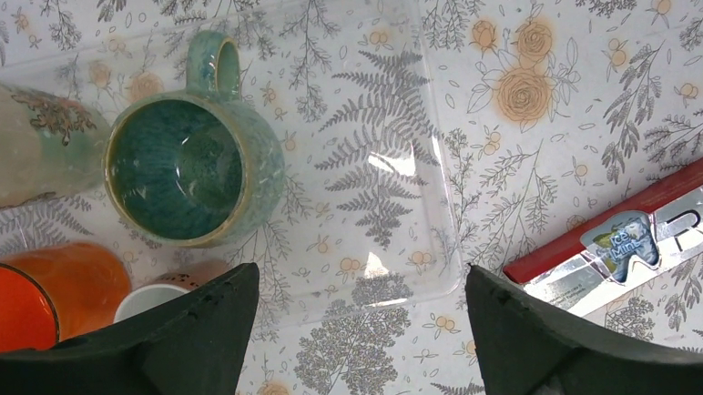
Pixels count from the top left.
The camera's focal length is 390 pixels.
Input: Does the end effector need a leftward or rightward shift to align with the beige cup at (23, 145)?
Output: left
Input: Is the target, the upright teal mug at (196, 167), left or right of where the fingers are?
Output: left
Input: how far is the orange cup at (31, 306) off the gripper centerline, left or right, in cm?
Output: 21.9 cm left
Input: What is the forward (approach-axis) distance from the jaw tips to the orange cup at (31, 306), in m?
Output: 0.040 m
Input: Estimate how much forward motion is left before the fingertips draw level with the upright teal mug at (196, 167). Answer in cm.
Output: 15.1 cm
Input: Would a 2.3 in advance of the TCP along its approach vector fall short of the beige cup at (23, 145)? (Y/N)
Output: Y
